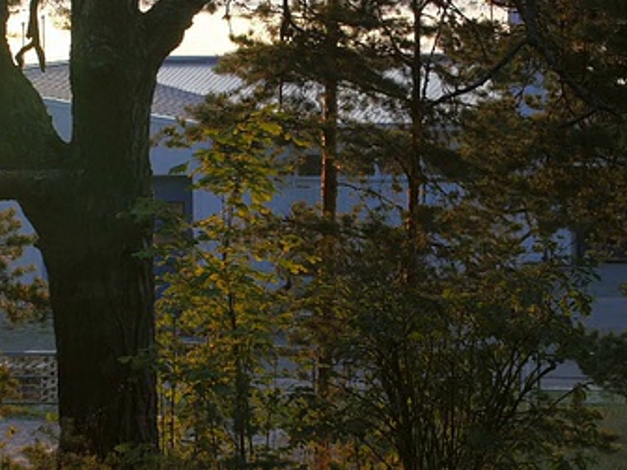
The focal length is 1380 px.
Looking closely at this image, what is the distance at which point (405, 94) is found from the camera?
18648 millimetres

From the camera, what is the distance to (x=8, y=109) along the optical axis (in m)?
11.0

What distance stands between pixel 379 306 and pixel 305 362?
0.69 m

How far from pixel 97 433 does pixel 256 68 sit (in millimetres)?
9039

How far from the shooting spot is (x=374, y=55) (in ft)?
60.7

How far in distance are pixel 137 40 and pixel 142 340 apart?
241 cm

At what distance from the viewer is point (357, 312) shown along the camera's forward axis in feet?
31.0

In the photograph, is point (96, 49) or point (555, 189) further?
point (555, 189)

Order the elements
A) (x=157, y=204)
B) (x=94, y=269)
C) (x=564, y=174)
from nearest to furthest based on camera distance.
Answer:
(x=157, y=204) < (x=94, y=269) < (x=564, y=174)

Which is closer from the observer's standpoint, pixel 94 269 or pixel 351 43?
pixel 94 269

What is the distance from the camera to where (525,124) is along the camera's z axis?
17427mm

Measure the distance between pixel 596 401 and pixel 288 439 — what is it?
2071 centimetres

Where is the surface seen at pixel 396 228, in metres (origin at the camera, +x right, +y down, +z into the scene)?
(1.13, -0.09, 18.65)

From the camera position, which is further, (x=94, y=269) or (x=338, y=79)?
(x=338, y=79)

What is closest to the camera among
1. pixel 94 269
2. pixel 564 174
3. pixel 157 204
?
pixel 157 204

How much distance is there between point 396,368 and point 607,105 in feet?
17.2

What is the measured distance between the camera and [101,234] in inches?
422

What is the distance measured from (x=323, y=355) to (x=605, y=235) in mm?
8412

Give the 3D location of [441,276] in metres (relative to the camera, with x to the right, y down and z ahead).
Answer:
(1.53, 0.50, 16.42)

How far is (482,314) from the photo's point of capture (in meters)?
9.55

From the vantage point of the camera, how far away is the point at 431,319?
9.61 meters

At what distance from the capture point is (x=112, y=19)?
10961 mm

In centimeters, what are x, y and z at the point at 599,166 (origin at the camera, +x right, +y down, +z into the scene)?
(341, -81, 1638)
